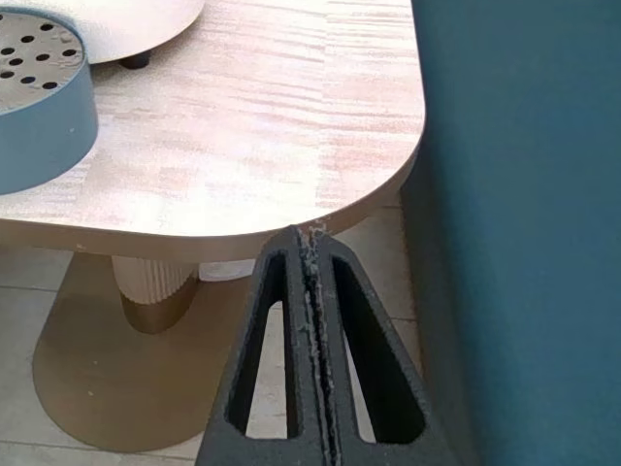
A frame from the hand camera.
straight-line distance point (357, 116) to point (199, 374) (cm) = 80.5
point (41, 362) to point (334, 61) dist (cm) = 89.3
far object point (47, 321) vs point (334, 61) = point (47, 321)
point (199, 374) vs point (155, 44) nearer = point (155, 44)
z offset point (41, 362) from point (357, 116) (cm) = 68.5
